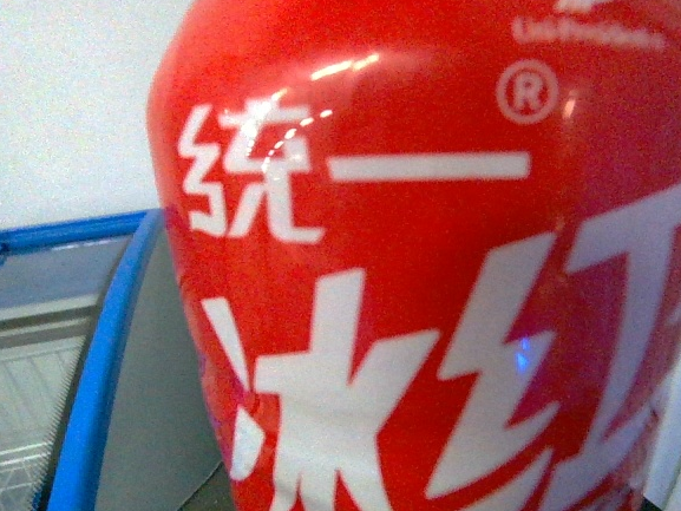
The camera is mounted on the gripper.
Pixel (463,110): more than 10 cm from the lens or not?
no
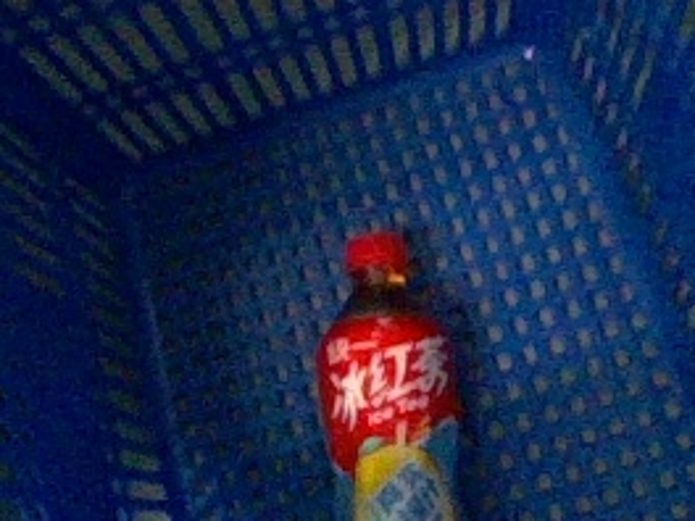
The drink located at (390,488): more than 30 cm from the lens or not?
yes
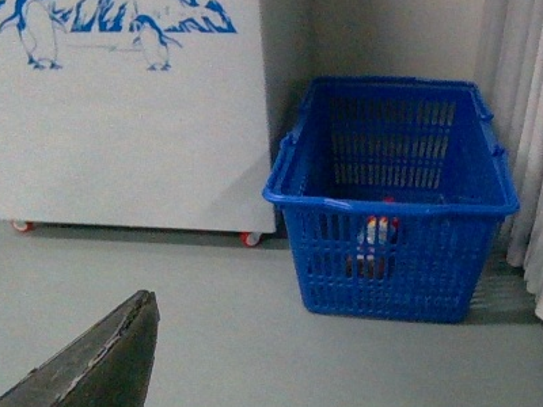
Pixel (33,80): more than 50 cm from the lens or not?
yes
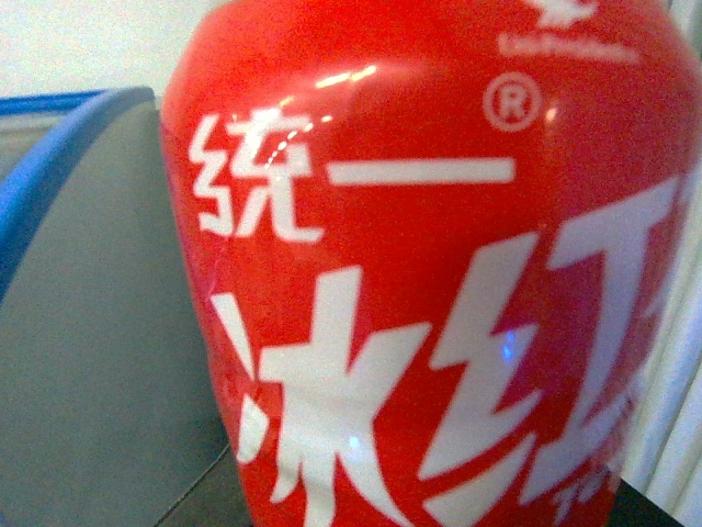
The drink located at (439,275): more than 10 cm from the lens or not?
no
